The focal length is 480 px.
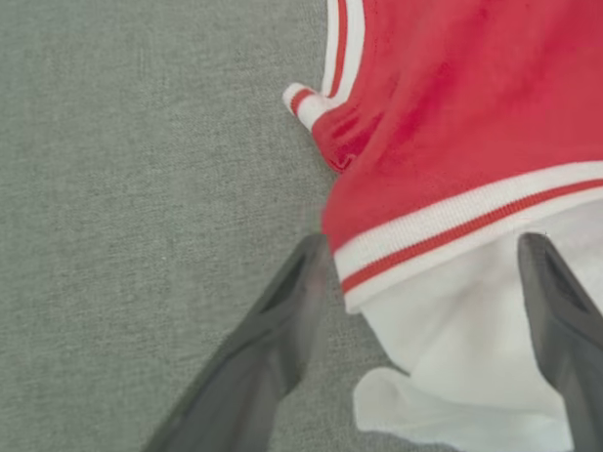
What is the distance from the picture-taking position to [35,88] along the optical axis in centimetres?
20.7

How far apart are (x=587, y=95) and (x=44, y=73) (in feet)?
0.69

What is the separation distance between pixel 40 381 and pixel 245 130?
0.10m

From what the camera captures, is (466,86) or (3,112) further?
(3,112)

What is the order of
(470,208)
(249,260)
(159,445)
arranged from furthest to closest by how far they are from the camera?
(249,260) → (470,208) → (159,445)

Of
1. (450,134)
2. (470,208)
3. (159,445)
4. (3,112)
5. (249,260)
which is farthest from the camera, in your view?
(3,112)

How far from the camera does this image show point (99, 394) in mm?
167

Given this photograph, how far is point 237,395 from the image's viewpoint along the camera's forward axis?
7.5 cm

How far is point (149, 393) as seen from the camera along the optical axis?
16.4cm

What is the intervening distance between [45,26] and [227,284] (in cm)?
14.0

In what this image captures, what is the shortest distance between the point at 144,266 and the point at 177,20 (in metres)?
0.10

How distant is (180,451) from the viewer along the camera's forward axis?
6.7cm

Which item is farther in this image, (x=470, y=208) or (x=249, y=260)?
(x=249, y=260)

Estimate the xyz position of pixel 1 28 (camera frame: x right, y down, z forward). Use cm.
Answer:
(-12.4, -8.3, 22.4)

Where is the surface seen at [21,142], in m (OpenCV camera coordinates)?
(-0.101, -0.032, 0.200)

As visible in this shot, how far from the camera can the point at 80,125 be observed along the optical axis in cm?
19.6

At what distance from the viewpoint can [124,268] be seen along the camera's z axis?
17.5 cm

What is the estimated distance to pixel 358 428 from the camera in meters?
0.15

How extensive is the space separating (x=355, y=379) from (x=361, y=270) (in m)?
0.04

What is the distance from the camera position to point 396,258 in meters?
0.12

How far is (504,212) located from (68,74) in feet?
0.58

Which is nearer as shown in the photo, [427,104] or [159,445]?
[159,445]

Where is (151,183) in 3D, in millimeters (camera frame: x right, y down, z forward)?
(-51, -15, 181)
